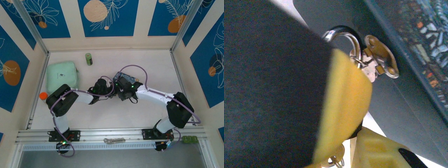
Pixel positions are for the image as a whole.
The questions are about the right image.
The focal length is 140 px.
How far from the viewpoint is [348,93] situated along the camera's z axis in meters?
0.043

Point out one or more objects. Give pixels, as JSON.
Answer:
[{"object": "key", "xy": [335, 159]}]

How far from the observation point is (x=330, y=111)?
0.040m

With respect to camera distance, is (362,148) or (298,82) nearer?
(298,82)

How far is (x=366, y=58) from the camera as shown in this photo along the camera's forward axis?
9.6 centimetres

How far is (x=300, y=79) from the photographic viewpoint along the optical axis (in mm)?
34

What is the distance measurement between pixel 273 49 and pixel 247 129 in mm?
20

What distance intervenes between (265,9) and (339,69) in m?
0.022

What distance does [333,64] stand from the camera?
0.037 m

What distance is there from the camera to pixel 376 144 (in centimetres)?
6.7

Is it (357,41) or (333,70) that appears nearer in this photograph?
(333,70)

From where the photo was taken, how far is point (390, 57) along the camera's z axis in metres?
0.087

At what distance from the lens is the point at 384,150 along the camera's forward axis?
0.062m

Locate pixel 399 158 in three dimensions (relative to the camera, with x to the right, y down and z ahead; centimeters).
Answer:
(2.7, 3.1, 5.6)

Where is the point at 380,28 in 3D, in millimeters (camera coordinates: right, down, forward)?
(27, -33, 82)
